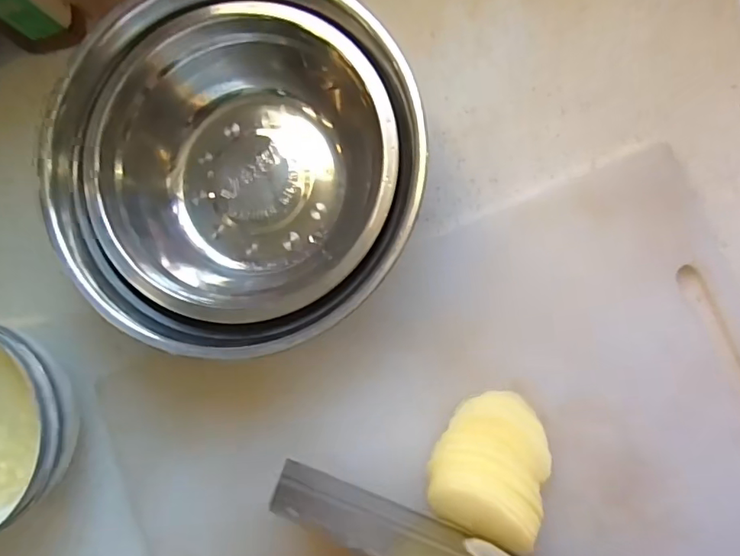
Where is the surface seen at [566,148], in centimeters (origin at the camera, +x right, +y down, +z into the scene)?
(14.0, -9.2, 40.6)

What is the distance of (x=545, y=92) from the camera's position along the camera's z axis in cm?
41.0

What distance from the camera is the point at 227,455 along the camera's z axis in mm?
409

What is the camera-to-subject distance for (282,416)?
0.410m

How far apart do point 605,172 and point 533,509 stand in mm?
235

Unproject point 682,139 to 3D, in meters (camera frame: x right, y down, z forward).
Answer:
(0.216, -0.096, 0.398)

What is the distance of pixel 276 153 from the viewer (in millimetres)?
425

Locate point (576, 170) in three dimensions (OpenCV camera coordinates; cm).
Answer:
(14.6, -7.6, 40.2)

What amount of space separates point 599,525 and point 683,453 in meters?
0.072

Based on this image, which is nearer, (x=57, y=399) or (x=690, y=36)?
(x=57, y=399)

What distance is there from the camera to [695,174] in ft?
1.307

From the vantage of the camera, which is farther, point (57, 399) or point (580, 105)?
point (580, 105)

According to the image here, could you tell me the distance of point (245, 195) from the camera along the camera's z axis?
0.421 metres

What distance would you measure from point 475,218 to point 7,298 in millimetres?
387

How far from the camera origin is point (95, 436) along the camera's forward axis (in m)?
0.407

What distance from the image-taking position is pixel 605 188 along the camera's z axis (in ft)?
1.303

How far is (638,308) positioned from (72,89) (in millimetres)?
405

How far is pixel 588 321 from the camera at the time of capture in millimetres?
387

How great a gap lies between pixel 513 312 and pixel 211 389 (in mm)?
230

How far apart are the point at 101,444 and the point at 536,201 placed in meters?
0.373

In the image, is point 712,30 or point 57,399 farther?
point 712,30
